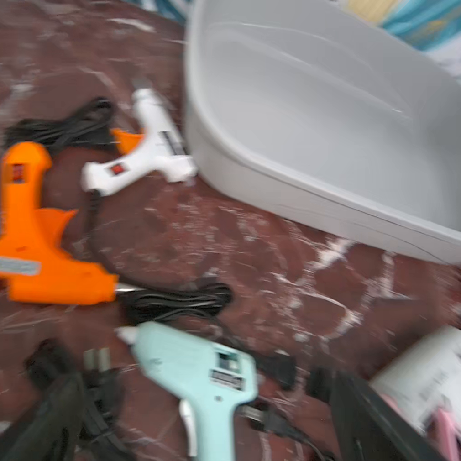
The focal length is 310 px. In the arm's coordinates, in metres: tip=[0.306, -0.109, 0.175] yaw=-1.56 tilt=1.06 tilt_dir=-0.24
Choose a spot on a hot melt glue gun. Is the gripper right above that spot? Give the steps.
Hot melt glue gun: at (203, 370)
Spot straight below the gripper: (120, 399)
Gap right in the picture: about 0.056 m
Gap up in the picture: about 0.017 m
Picture right, in the arm's axes = (cos(yaw), sin(yaw)) = (cos(-1.56), sin(-1.56)) = (0.011, -1.000)
Picture up, in the arm's axes = (-sin(yaw), cos(yaw)) = (1.000, 0.011)
Move = gap right * picture right + gap up * picture up = 0.056 * (0.011, -1.000) + 0.017 * (1.000, 0.011) = (0.018, -0.056) m
Target = tip + move = (0.306, -0.109) + (0.018, -0.056) = (0.324, -0.165) m
Length of the move = sqrt(0.018^2 + (-0.056)^2) = 0.059 m
Lined up (within 0.02 m)? 0.059 >= 0.02, so no
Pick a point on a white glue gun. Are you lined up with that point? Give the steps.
White glue gun: at (157, 154)
Spot straight below the gripper: (120, 399)
Gap right in the picture: about 0.005 m
Gap up in the picture: about 0.195 m
Picture right, in the arm's axes = (cos(yaw), sin(yaw)) = (cos(-1.56), sin(-1.56)) = (0.011, -1.000)
Picture up, in the arm's axes = (-sin(yaw), cos(yaw)) = (1.000, 0.011)
Move = gap right * picture right + gap up * picture up = 0.005 * (0.011, -1.000) + 0.195 * (1.000, 0.011) = (0.195, -0.003) m
Target = tip + move = (0.306, -0.109) + (0.195, -0.003) = (0.501, -0.112) m
Length of the move = sqrt(0.195^2 + (-0.003)^2) = 0.195 m
Lined up (within 0.02 m)? 0.195 >= 0.02, so no
